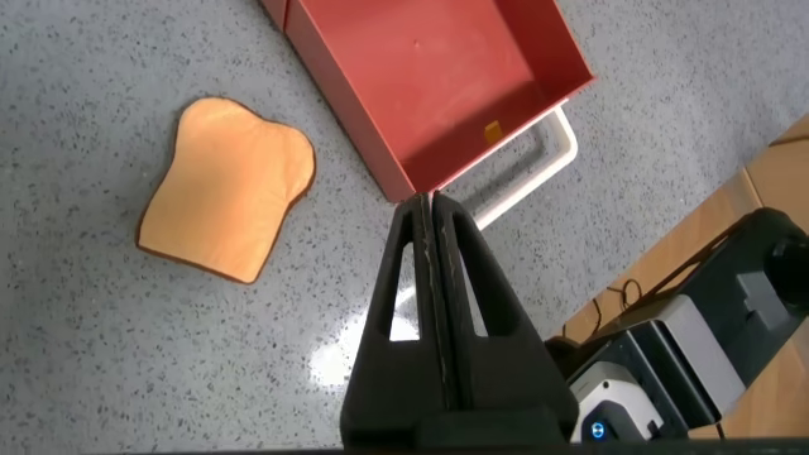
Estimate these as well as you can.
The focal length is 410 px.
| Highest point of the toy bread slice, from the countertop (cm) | 2.4 |
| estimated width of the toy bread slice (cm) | 7.9 |
